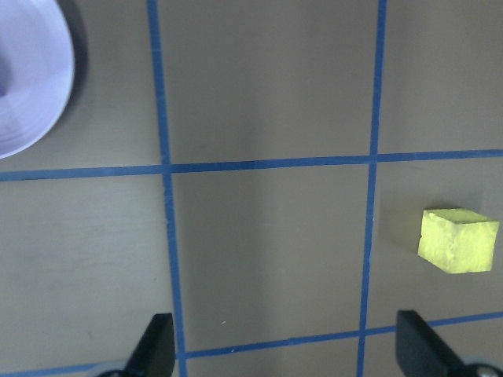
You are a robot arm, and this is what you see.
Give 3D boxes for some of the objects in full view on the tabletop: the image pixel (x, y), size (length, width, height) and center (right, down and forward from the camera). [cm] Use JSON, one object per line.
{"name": "yellow cube", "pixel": [454, 240], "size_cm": [6.3, 6.0, 5.9], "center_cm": [24.7, 5.8, 43.9]}

